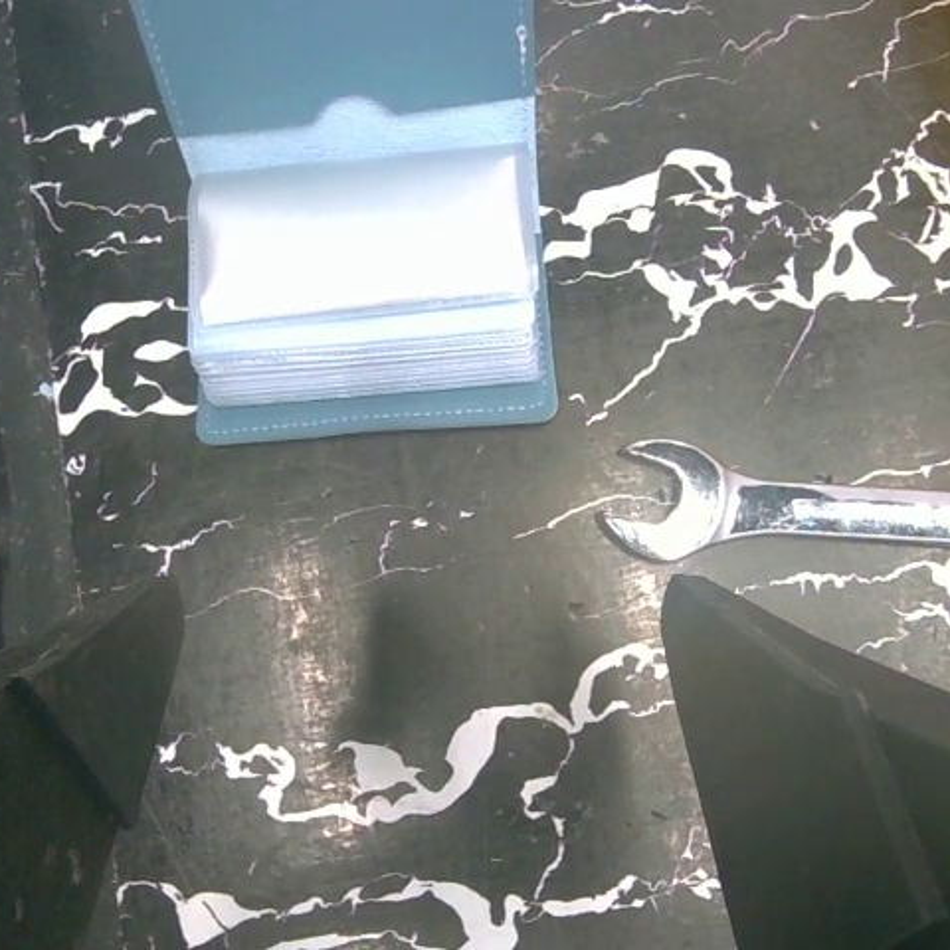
Measured at the fingertips, my distance to the card holder at [353, 218] is 12.9 cm.
